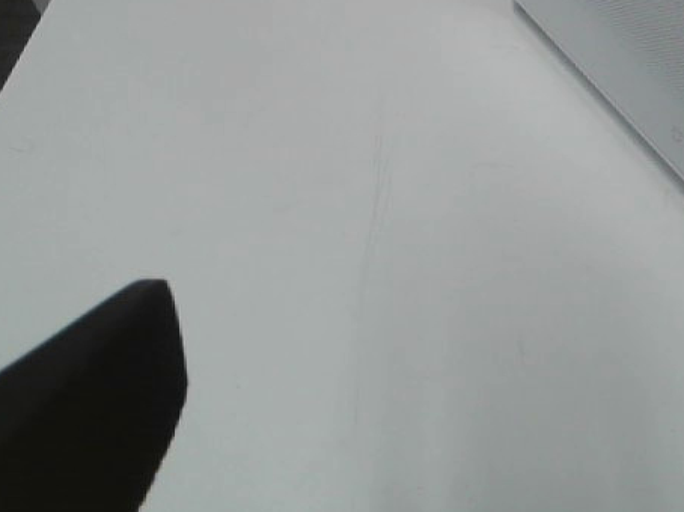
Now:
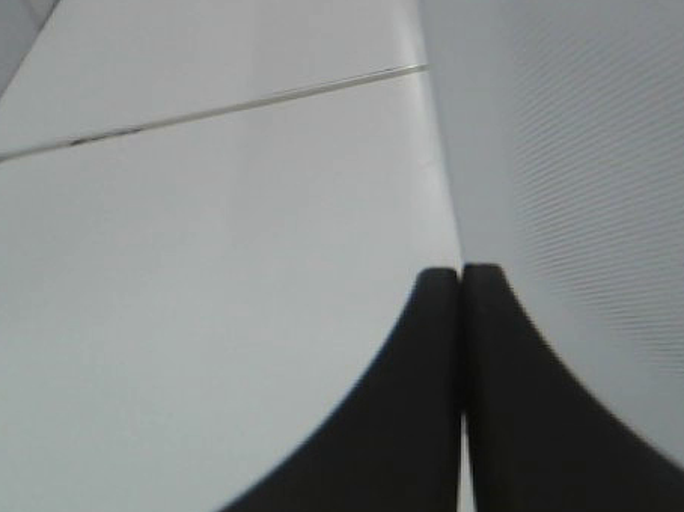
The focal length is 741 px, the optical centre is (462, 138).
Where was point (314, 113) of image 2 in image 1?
out of view
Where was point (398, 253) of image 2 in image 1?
out of view
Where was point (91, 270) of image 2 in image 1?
out of view
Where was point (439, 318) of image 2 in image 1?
on the gripper
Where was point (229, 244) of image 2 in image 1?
out of view
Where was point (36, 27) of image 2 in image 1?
out of view
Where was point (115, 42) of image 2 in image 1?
out of view
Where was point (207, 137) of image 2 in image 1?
out of view
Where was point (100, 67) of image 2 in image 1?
out of view
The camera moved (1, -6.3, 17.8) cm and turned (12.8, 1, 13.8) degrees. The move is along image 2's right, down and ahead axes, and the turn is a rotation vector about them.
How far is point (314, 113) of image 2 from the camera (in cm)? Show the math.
Same point in image 1: out of view, so can't triangulate
Depth by eye ≈ 57.7 cm
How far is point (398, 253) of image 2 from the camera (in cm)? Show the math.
Same point in image 1: out of view, so can't triangulate
Depth by eye ≈ 43.8 cm
